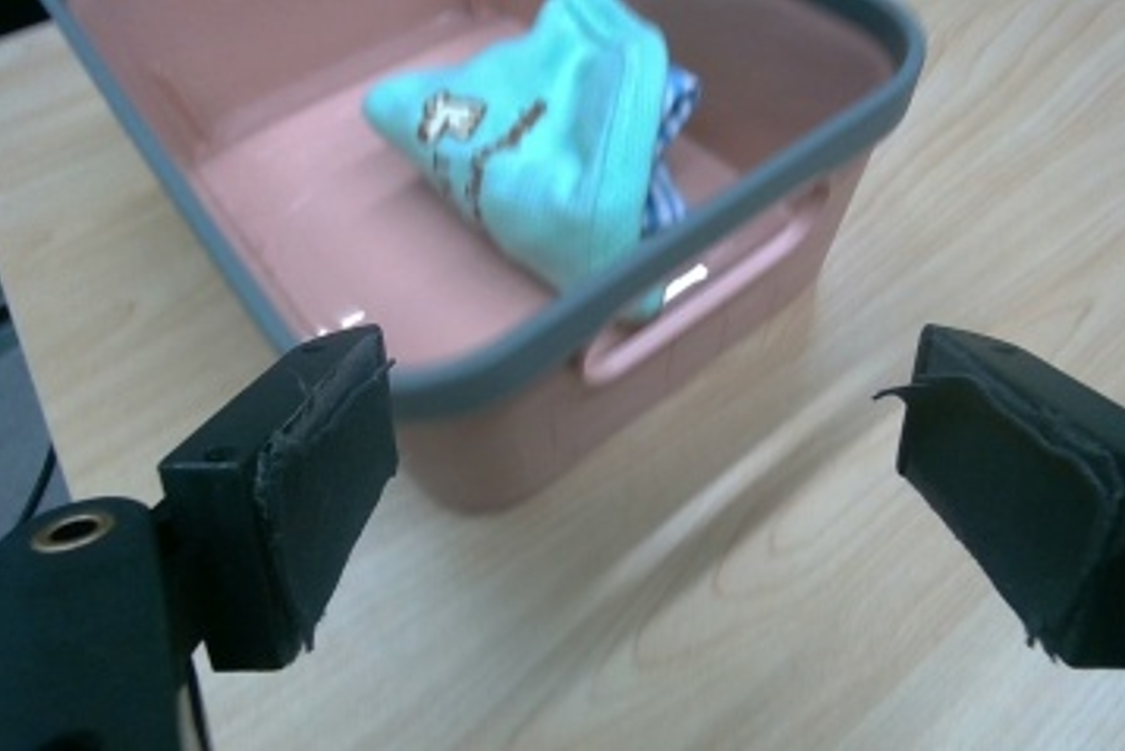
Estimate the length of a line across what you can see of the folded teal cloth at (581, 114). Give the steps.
True size ≈ 8.8 cm
Endpoints: (452, 203), (667, 56)
Size in the image = √((667 - 452)² + (203 - 56)²) = 260 px
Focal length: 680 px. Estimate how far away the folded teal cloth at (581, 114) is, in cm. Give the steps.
Distance = focal length · true size / size in the image = 680 · 8.8 / 260 = 23.0 cm
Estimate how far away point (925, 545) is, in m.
0.20
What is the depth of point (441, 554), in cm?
20.8
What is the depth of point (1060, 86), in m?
0.31
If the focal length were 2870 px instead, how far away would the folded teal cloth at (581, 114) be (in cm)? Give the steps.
Distance = focal length · true size / size in the image = 2870 · 8.8 / 260 = 97.1 cm
